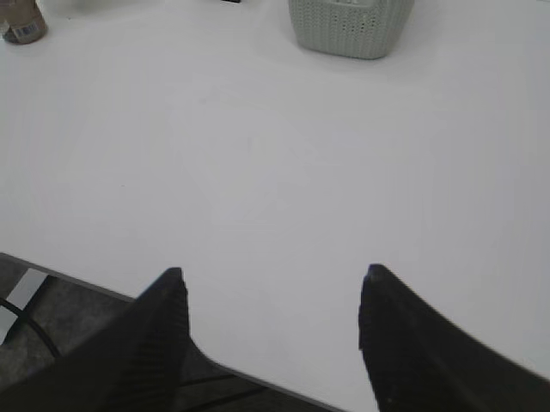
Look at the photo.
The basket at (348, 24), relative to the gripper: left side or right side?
Hmm, right.
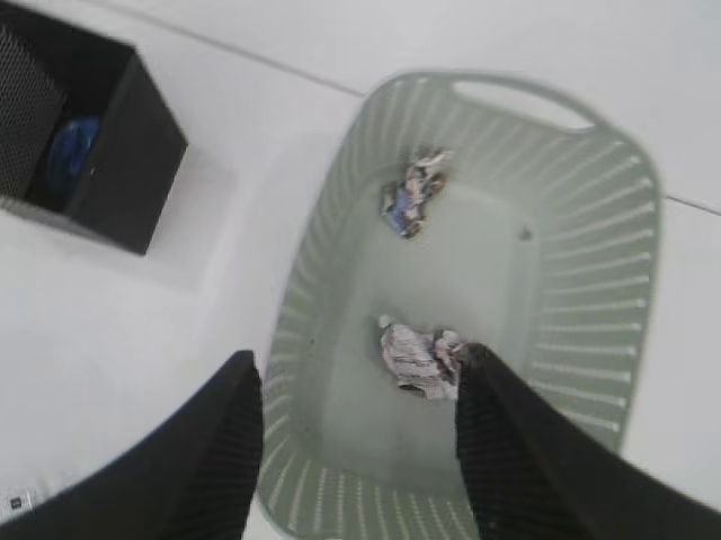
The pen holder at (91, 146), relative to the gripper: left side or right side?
Hmm, left.
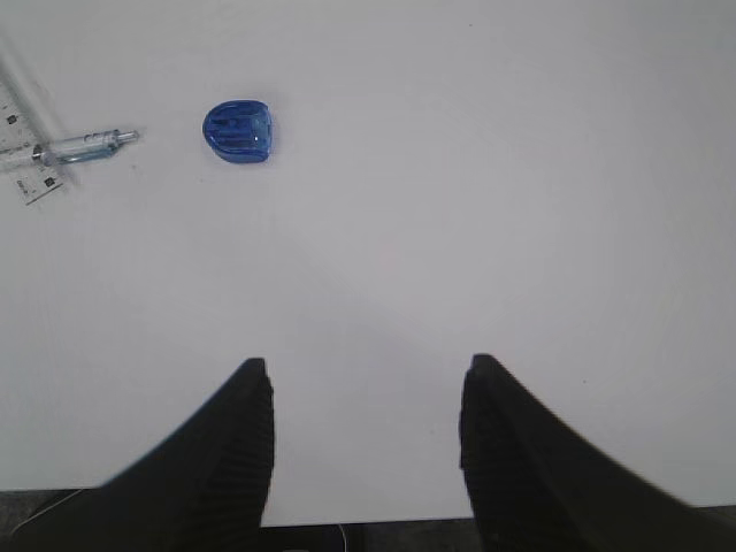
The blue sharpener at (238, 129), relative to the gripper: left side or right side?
Hmm, left.
